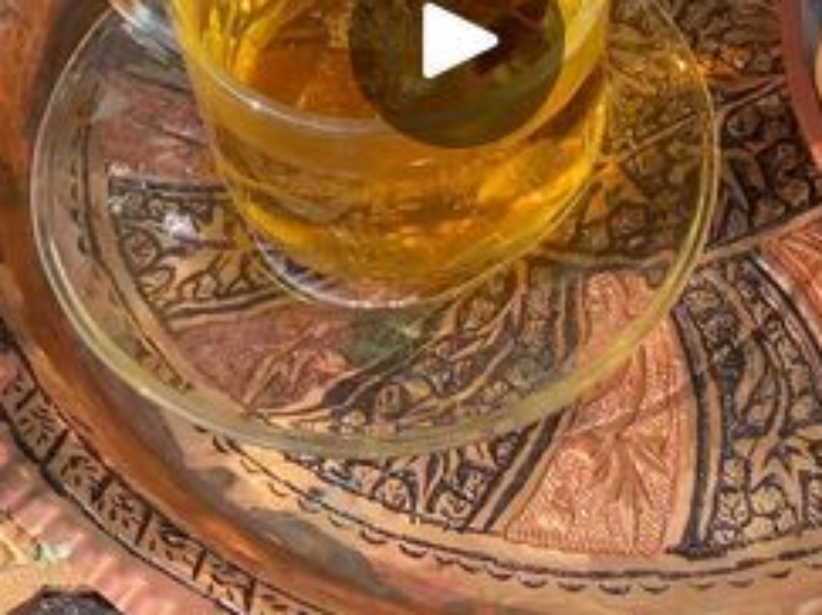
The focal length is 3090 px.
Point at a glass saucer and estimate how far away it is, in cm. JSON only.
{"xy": [336, 359], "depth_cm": 59.9}
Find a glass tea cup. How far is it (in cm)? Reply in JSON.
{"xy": [299, 65], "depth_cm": 60.4}
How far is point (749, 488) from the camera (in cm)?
59.3
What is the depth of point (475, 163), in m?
0.578
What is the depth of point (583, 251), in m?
0.608
